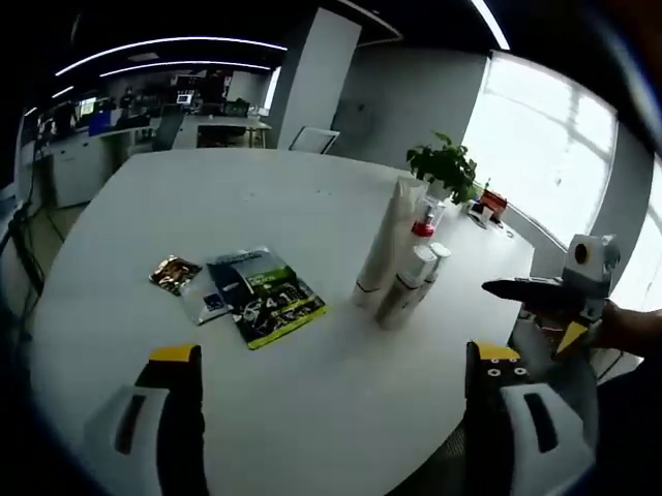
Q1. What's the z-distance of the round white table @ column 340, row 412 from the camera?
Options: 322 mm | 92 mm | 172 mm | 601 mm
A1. 172 mm

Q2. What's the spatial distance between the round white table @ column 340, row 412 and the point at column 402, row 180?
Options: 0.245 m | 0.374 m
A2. 0.245 m

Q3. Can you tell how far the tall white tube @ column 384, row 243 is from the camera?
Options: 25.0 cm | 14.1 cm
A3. 25.0 cm

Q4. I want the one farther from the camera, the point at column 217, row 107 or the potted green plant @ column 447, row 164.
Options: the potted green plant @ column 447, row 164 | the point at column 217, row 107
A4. the point at column 217, row 107

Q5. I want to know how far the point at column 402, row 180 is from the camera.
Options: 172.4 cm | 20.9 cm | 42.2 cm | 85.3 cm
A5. 20.9 cm

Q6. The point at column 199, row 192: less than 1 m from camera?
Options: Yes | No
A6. Yes

